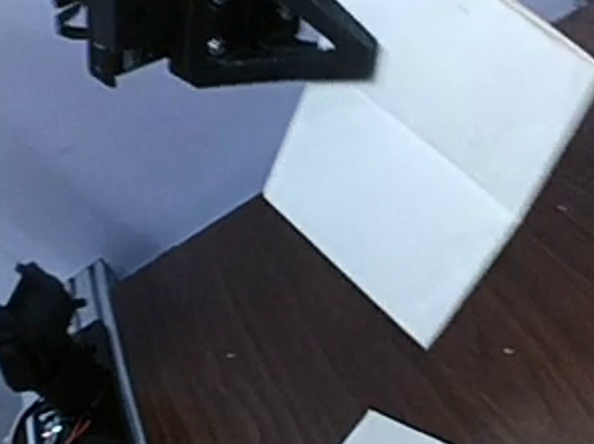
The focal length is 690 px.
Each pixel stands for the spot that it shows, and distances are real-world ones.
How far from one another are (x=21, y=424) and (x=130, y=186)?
28.9 centimetres

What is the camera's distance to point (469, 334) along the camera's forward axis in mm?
503

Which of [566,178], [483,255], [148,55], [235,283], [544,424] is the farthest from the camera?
[235,283]

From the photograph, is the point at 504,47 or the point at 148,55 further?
the point at 148,55

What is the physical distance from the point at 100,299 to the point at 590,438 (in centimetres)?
53.5

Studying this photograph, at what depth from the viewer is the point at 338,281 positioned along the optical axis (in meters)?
0.608

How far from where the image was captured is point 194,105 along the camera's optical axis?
0.759m

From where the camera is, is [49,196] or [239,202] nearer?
[49,196]

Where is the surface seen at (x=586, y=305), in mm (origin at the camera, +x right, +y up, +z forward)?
(213, -62, 472)

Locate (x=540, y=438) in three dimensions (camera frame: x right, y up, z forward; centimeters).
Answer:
(15.6, -14.2, 41.2)

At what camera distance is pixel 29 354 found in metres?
0.536

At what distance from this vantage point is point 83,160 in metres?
0.736

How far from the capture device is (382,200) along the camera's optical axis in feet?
0.810

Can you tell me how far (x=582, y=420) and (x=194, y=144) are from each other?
528 mm

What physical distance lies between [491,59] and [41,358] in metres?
0.471

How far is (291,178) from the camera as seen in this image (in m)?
0.274

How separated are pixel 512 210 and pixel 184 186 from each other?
0.619m

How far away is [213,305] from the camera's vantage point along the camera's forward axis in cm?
65.8

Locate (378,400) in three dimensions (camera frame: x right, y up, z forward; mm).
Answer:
(59, -132, 494)

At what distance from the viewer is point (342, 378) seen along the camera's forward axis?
20.64 inches

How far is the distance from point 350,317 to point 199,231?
0.853 feet

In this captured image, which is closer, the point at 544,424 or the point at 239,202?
the point at 544,424

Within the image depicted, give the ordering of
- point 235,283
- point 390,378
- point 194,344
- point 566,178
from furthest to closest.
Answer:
point 235,283, point 194,344, point 566,178, point 390,378
